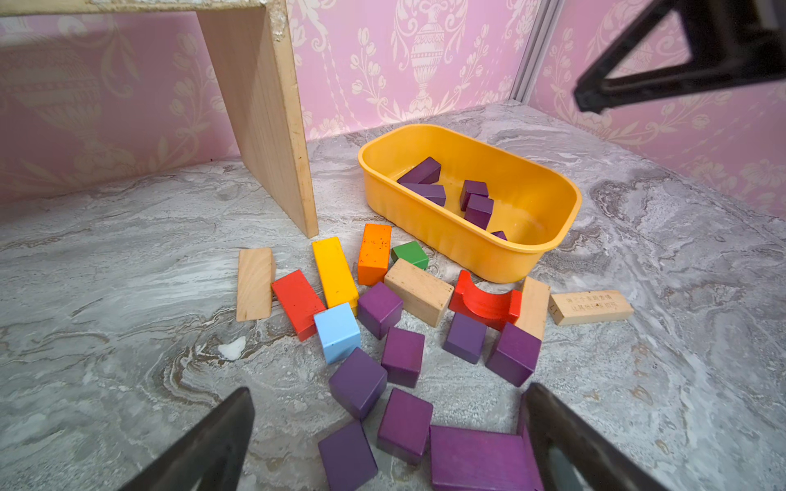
Comparing the light-blue cube near (337, 324) with the green cube near (407, 251), the fingertips are nearer to the light-blue cube.
The shallow yellow-orange plastic storage bin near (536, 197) is located 0.337 metres from the end effector's fingertips.
